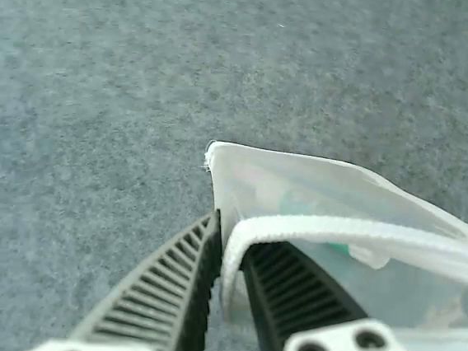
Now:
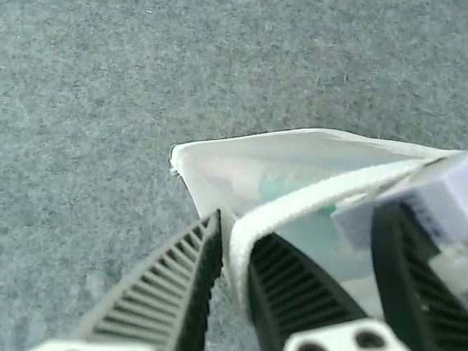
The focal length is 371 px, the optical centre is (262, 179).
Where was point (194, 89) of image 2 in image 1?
[303, 110]
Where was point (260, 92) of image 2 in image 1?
[363, 132]
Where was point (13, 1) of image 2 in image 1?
out of view
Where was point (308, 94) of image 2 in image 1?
[407, 147]
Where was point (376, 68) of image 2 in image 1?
out of view
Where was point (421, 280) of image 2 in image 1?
on the gripper
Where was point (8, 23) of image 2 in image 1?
out of view
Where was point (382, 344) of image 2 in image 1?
on the gripper
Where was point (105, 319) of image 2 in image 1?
on the gripper
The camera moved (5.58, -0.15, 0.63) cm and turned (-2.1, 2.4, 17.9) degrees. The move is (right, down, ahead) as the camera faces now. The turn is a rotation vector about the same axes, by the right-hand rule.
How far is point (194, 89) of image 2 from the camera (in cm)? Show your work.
Match in image 1: (303, 110)
Lens distortion: small
Corrected for the turn = (303, 110) rotated by (2.1, -2.4, -17.9) degrees = (262, 89)
Shift in x = 262 - 194 = 68 px
Pixels from centre = 262 - 262 = 0 px
Depth = (focal length * move right - pixels from centre * move ahead) / shift = (371 * 5.58 - 0 * 0.63) / 68 = (2070.18 - 0) / 68 = 2070.18 / 68 = 30.4 cm
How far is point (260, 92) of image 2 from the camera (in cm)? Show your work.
Match in image 1: (363, 132)
Lens distortion: small
Corrected for the turn = (363, 132) rotated by (2.1, -2.4, -17.9) degrees = (326, 92)
Shift in x = 326 - 260 = 66 px
Pixels from centre = 326 - 262 = 64 px
Depth = (focal length * move right - pixels from centre * move ahead) / shift = (371 * 5.58 - 64 * 0.63) / 66 = (2070.18 - 40.32) / 66 = 2029.86 / 66 = 30.8 cm
